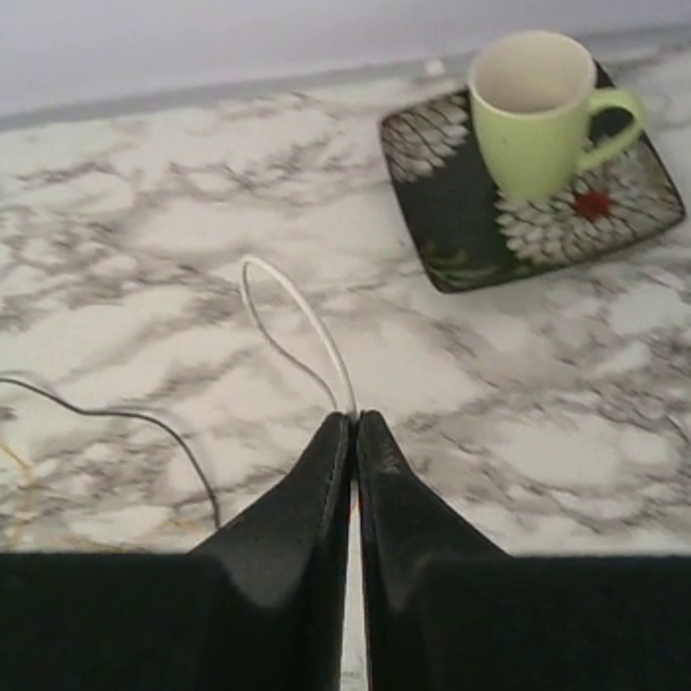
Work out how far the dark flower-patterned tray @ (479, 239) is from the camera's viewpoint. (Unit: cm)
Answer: approx. 58.6 cm
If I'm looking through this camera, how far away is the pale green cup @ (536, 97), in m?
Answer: approx. 0.554 m
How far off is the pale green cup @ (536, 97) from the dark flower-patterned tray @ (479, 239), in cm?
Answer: approx. 10.9 cm
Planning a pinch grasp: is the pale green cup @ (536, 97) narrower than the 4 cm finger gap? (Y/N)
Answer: N
